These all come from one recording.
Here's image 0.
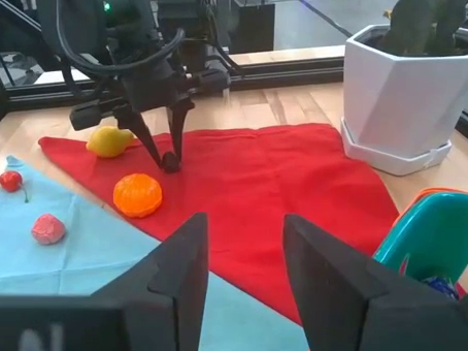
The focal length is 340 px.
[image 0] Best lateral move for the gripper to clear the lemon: right.
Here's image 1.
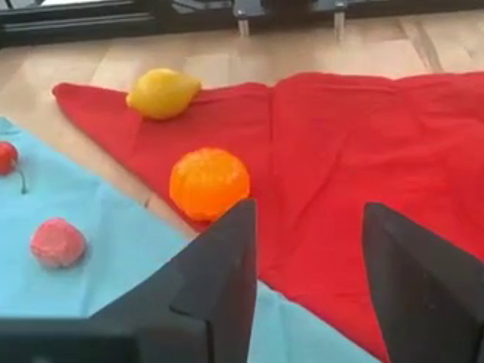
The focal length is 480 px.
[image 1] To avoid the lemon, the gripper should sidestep right.
